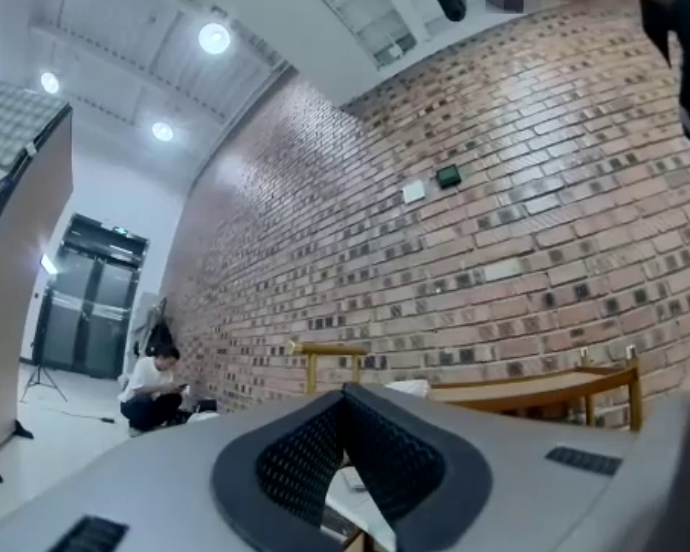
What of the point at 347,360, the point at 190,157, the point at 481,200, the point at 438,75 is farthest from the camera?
the point at 190,157

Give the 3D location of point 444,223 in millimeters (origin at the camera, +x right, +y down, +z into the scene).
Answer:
(368, -194, 803)

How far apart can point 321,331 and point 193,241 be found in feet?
10.01

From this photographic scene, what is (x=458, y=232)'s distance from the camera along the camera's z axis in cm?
76.2

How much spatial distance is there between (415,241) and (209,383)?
1.84 metres

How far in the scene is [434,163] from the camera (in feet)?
2.93

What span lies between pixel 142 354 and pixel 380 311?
10.095 feet

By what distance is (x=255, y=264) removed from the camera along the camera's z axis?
5.189ft

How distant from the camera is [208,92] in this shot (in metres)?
3.47

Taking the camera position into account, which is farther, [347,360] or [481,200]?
[347,360]

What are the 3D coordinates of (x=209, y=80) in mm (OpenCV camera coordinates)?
(-2571, -3776, 3231)

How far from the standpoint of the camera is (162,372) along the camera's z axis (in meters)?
1.56

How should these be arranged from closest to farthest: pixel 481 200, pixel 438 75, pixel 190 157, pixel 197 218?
pixel 481 200, pixel 438 75, pixel 197 218, pixel 190 157

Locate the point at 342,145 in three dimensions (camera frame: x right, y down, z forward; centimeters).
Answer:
(-1.2, -82.2, 133.9)

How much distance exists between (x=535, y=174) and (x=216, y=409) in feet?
6.36

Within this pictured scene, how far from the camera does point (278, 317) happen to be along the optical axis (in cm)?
125.3

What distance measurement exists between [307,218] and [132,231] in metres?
4.91

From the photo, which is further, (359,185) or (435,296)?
(359,185)

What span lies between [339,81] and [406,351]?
5.697ft

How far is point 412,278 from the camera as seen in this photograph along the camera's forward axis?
828 millimetres

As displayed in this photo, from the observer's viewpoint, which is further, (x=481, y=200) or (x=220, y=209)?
(x=220, y=209)

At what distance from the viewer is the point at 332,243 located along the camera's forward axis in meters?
1.15

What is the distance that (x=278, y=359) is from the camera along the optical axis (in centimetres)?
115.7
